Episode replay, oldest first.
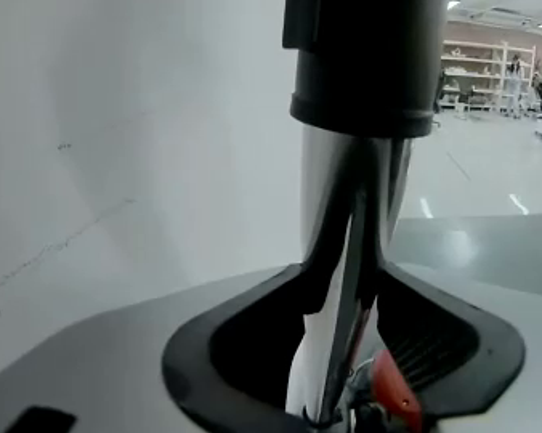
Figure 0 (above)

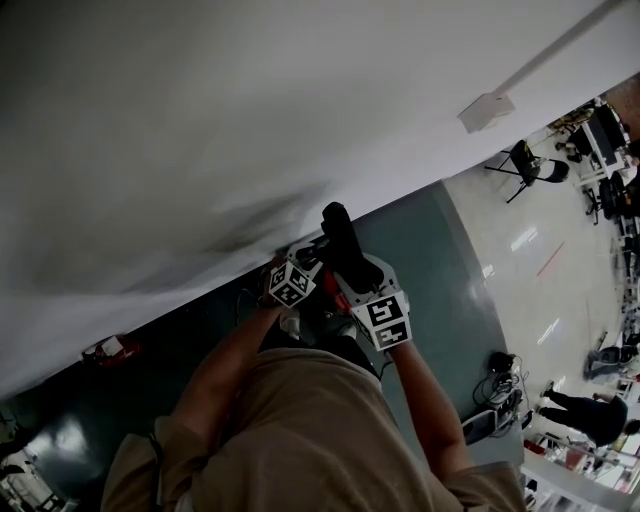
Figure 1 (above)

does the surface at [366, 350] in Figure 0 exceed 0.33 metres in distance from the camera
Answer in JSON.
{"value": true}
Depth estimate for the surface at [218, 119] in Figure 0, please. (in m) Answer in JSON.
{"value_m": 0.177}
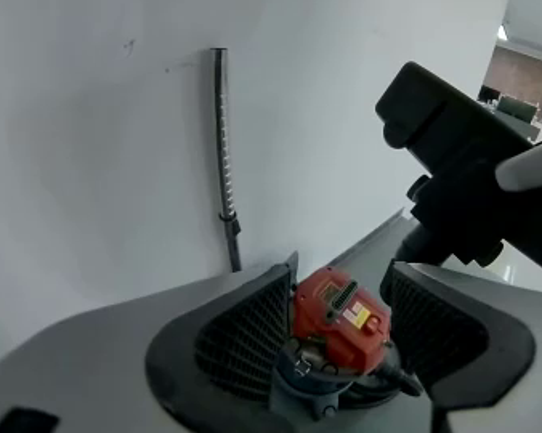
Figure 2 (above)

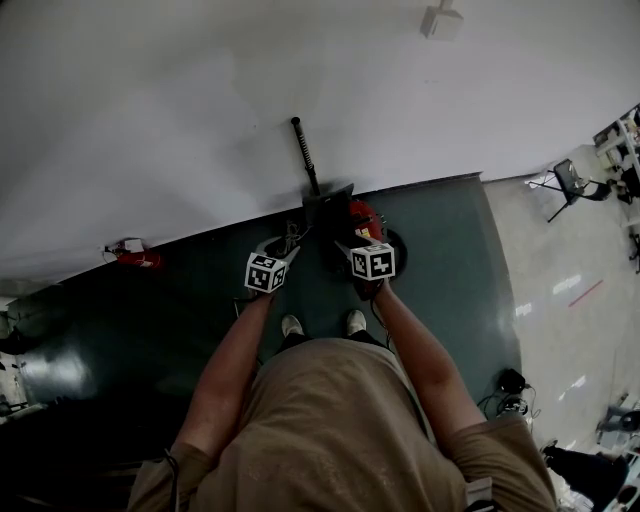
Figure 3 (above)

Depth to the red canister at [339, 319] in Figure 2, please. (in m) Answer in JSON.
{"value_m": 0.640}
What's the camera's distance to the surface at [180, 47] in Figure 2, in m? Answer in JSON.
{"value_m": 0.328}
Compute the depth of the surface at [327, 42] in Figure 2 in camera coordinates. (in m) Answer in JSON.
{"value_m": 0.449}
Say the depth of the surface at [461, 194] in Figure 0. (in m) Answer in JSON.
{"value_m": 1.872}
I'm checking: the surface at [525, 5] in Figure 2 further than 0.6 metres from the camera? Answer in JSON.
{"value": true}
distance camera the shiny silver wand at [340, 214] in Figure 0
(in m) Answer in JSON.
{"value_m": 0.077}
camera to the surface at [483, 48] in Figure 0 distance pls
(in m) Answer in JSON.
{"value_m": 3.024}
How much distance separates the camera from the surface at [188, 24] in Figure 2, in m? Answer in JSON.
{"value_m": 0.308}
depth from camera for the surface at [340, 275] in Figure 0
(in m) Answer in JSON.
{"value_m": 0.089}
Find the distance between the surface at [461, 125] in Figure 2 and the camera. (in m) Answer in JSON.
{"value_m": 0.142}
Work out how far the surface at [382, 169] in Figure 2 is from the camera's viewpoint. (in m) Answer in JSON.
{"value_m": 1.013}
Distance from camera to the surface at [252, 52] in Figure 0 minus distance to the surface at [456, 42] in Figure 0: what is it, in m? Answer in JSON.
{"value_m": -3.079}
